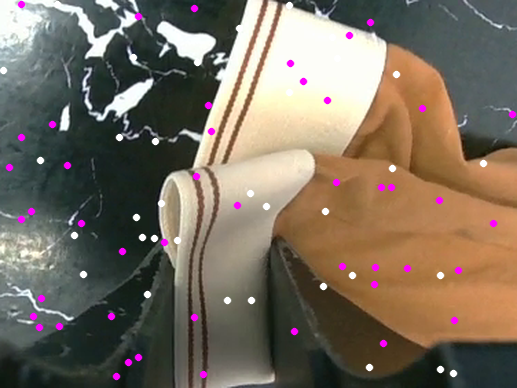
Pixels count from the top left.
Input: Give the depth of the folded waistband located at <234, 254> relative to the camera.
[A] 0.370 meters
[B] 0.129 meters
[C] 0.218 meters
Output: B
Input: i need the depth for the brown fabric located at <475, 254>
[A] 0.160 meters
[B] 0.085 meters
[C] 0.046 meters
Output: A
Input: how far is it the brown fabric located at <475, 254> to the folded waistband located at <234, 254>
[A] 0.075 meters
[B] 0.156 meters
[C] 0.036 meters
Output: A
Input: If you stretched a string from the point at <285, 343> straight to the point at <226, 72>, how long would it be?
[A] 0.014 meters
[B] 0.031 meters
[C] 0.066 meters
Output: C
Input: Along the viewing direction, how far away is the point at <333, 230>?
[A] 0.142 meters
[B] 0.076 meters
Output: A
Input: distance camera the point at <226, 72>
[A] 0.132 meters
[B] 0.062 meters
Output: A
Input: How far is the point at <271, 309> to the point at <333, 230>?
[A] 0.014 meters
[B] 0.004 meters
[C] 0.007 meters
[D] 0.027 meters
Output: D
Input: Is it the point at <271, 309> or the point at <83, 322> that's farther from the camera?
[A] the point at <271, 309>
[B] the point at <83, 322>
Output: A
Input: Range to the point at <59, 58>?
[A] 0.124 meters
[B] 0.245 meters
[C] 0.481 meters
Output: A
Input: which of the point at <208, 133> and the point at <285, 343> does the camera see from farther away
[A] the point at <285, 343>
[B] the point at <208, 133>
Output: B
